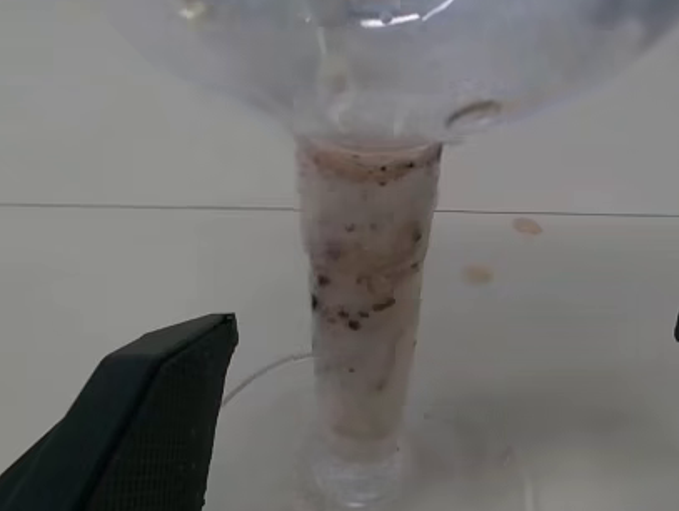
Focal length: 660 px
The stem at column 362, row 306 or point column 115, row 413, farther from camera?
The stem at column 362, row 306
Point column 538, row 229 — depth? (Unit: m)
0.206 meters
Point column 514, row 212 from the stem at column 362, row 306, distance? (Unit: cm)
12.9 centimeters
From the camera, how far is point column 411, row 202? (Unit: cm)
8.6 centimeters
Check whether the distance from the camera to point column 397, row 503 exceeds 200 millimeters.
Nope
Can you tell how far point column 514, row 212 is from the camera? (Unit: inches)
8.3 inches
